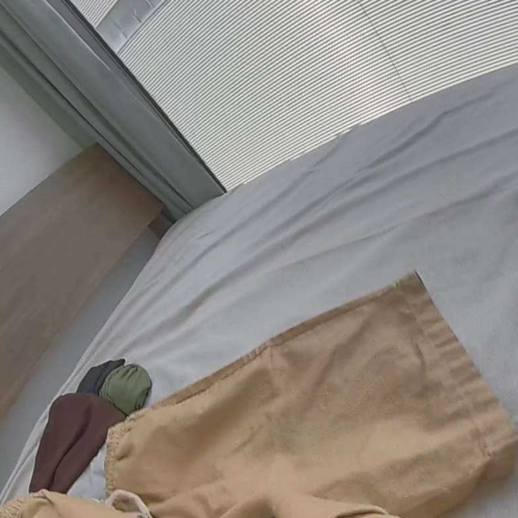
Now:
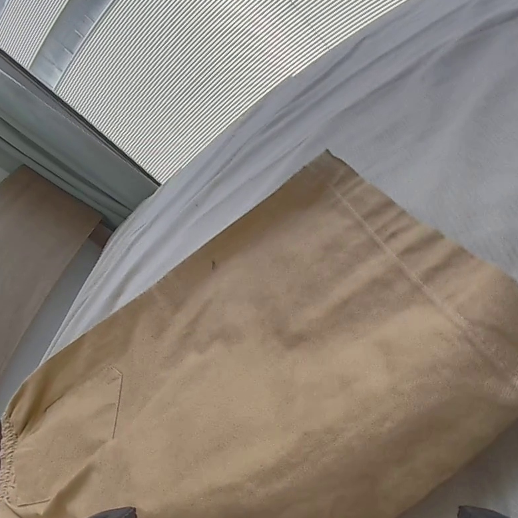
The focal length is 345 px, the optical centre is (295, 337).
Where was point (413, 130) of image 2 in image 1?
[482, 269]
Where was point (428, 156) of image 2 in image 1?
[489, 302]
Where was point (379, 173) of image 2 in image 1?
[451, 299]
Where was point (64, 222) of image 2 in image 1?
[128, 206]
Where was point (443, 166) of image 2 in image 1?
[497, 317]
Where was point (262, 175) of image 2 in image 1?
[351, 247]
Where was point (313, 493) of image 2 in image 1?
[402, 511]
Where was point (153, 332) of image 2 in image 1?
[258, 369]
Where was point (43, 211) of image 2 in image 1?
[110, 193]
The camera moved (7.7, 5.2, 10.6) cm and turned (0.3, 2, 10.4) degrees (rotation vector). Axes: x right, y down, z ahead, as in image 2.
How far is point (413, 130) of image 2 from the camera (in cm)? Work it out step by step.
Same point in image 1: (482, 269)
Lens distortion: too large to triangulate
Depth ≈ 22.5 cm
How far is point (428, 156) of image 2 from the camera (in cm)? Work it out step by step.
Same point in image 1: (489, 302)
Lens distortion: too large to triangulate
Depth ≈ 19.6 cm
